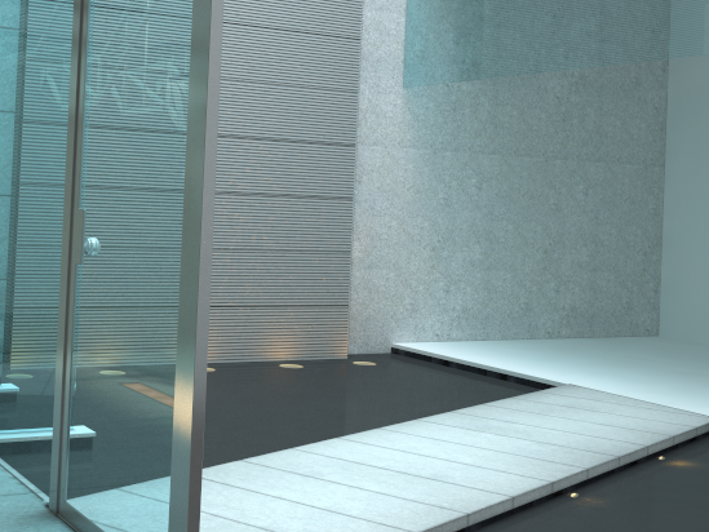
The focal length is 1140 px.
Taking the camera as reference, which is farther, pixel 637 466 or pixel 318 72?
pixel 318 72

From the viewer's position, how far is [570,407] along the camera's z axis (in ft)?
16.9

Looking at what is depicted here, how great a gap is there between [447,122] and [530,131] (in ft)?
2.24

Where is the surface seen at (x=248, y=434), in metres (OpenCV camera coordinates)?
(-0.41, 0.65, 4.47)

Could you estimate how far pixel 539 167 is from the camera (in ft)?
25.2

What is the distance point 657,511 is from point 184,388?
192cm

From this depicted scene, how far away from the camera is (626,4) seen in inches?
217

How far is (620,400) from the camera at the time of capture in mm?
5403

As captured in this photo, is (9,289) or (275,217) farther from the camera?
(275,217)

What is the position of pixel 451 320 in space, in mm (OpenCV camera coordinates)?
(607, 341, 7358)

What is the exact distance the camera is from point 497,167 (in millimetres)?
7481

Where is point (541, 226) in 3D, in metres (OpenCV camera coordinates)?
(1.24, -0.27, 7.72)

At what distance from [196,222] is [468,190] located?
17.0 feet

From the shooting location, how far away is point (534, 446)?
4.27 m

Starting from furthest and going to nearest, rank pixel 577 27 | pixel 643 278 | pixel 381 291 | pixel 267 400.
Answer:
pixel 643 278 → pixel 381 291 → pixel 577 27 → pixel 267 400

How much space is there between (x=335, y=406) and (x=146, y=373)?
2701 millimetres

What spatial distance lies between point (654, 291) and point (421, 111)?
7.75 ft

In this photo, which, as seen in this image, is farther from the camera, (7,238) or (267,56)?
(267,56)

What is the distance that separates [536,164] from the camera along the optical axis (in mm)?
7658

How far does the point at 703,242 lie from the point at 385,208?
2.42 metres

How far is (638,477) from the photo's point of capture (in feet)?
13.6

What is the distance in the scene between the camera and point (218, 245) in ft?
20.4

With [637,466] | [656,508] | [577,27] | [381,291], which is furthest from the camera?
[381,291]
